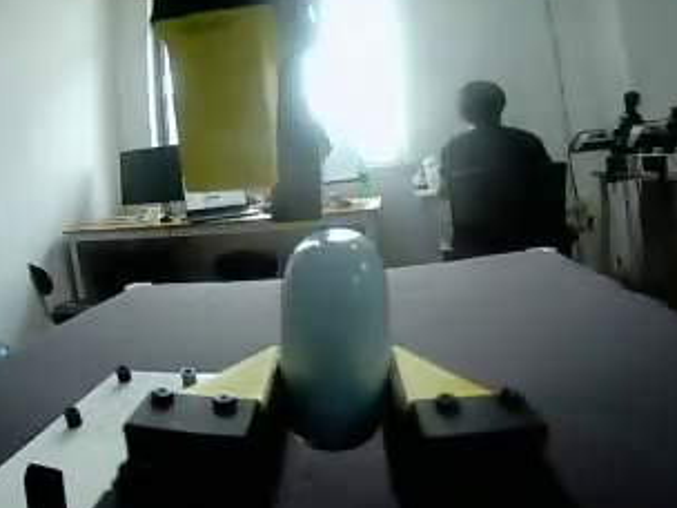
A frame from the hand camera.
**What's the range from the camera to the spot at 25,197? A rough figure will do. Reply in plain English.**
Roughly 7 ft.

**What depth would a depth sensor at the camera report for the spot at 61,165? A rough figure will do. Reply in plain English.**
About 8 ft from the camera.

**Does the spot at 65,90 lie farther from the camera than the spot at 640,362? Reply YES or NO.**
YES

